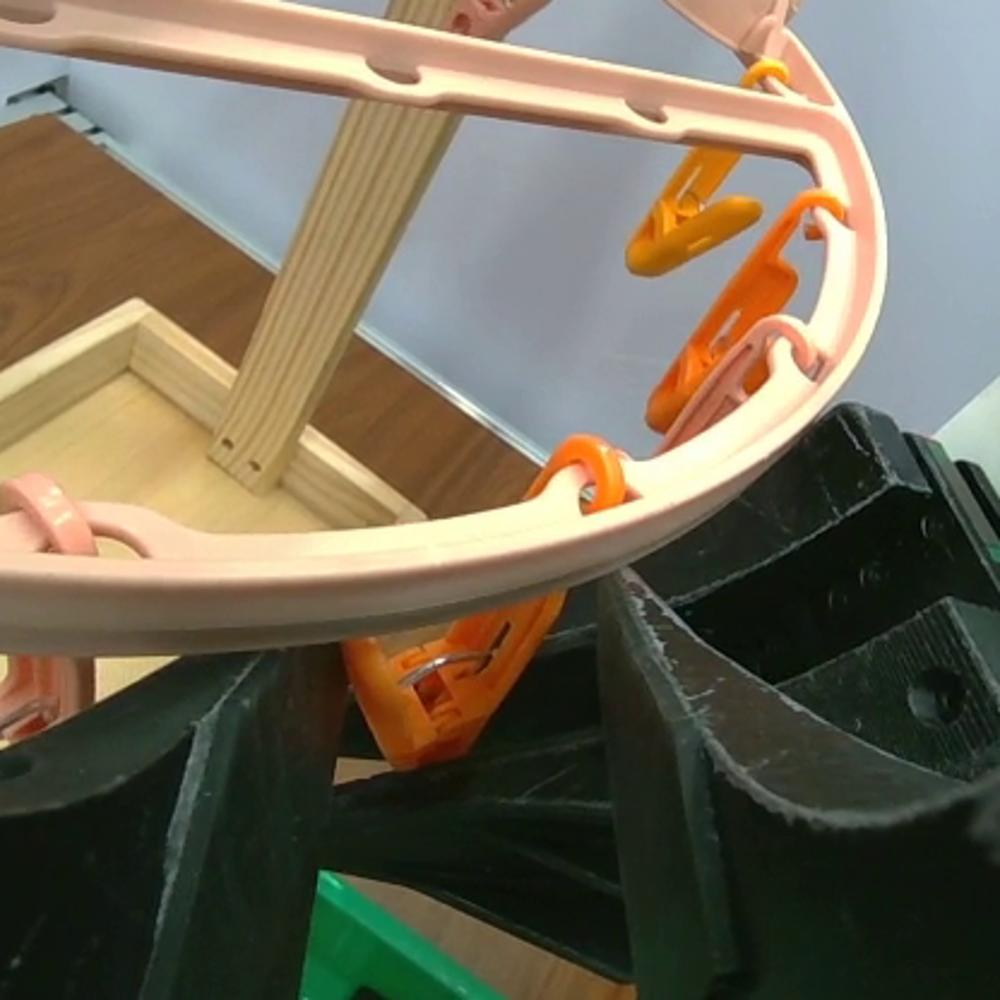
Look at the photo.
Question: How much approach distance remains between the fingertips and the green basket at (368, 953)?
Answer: Close to 2.3 cm.

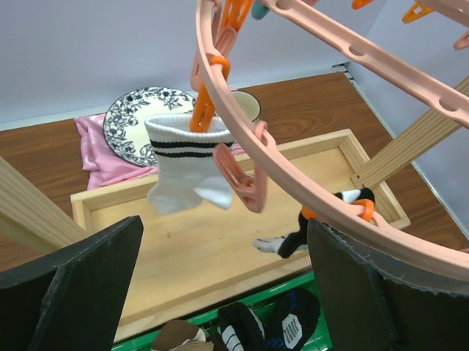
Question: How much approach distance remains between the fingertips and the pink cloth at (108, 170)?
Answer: Close to 27.5 cm.

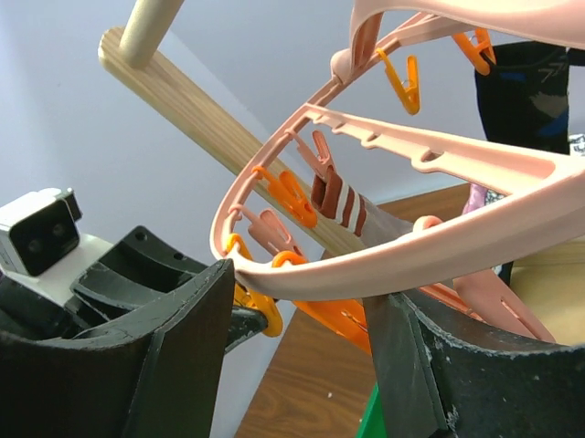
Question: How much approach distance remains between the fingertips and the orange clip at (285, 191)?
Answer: Close to 13.4 cm.

